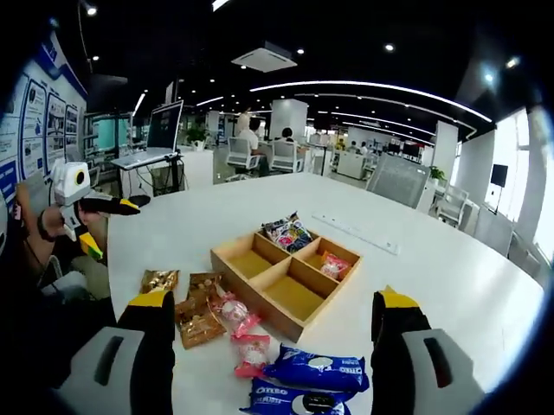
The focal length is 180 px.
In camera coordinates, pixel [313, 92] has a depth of 463.7 centimetres.
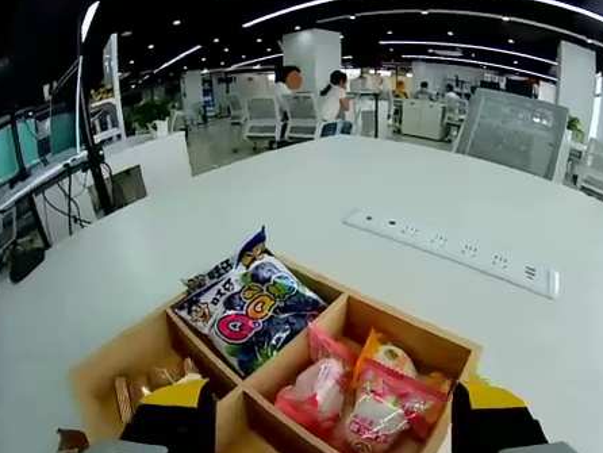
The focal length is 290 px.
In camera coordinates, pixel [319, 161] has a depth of 70.1 centimetres.
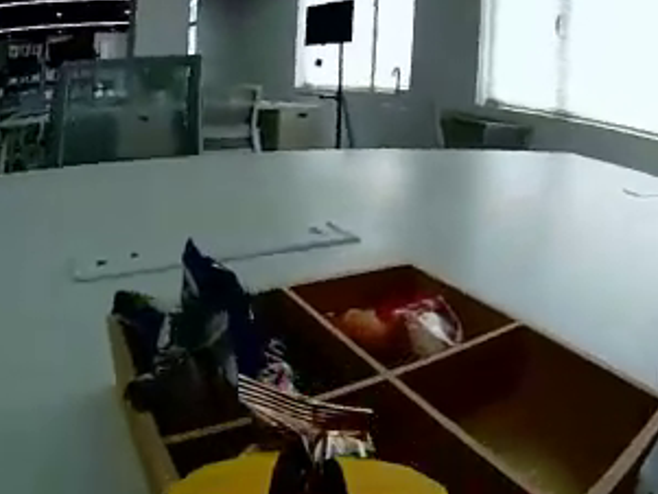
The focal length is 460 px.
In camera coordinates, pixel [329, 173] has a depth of 84.1 centimetres.
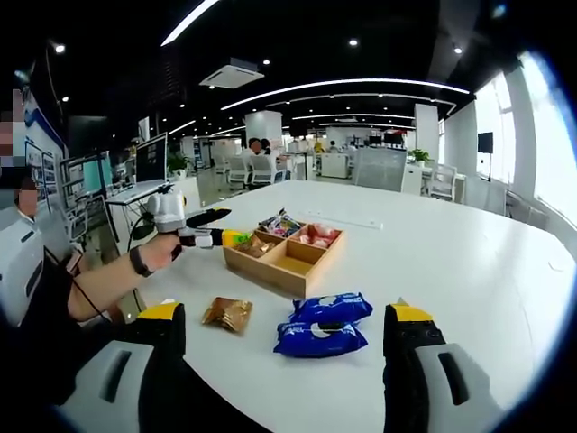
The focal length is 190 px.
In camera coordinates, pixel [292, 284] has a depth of 31.2 centimetres.
